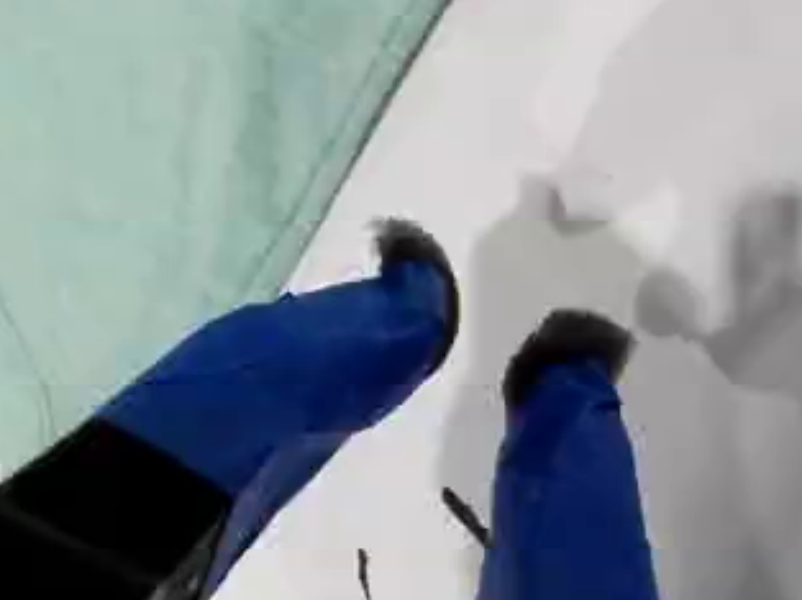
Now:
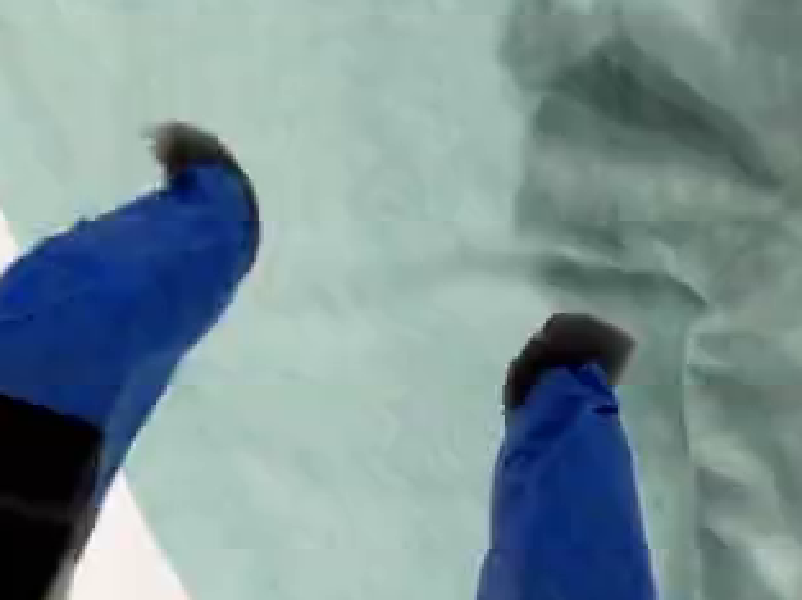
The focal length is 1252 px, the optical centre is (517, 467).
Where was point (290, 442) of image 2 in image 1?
out of view
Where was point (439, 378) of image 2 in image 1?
out of view
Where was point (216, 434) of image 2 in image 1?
out of view
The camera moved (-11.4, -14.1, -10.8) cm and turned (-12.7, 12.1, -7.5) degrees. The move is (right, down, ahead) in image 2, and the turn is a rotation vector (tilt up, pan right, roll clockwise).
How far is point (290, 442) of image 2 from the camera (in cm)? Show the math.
Same point in image 1: out of view, so can't triangulate
Depth by eye ≈ 34.3 cm
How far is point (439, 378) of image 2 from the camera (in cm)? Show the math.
Same point in image 1: out of view, so can't triangulate
Depth by eye ≈ 31.3 cm
